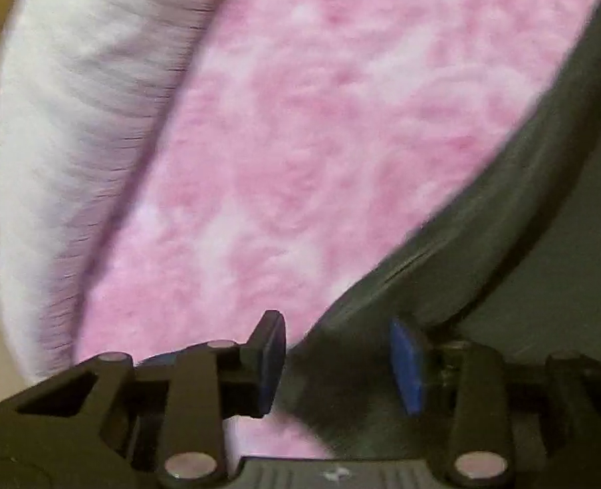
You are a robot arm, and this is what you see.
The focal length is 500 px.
Prompt: Where along the depth axis is the surface at [222, 181], counting from the camera?
(A) 26.7 centimeters (B) 9.1 centimeters (C) 15.6 centimeters
Response: A

Prompt: How much distance separates the camera from the surface at [206, 152]?
(A) 8.4 centimeters (B) 15.6 centimeters (C) 53.1 centimeters (D) 28.7 centimeters
Response: D

Prompt: Distance of the surface at [324, 15] from the lens?
(A) 193.8 centimeters (B) 44.1 centimeters (C) 21.0 centimeters (D) 92.4 centimeters
Response: C

Prompt: Does the surface at [257, 65] or the surface at [475, 452] sit farther from the camera?
(A) the surface at [475, 452] (B) the surface at [257, 65]
Response: B

Prompt: Looking at this photo, what's the depth of the surface at [141, 298]?
(A) 14.7 centimeters (B) 34.7 centimeters (C) 22.6 centimeters (D) 53.4 centimeters
Response: B

Prompt: For this image, determine the depth of the surface at [193, 466].
(A) 25.9 centimeters (B) 12.9 centimeters (C) 6.4 centimeters (D) 3.2 centimeters
Response: C

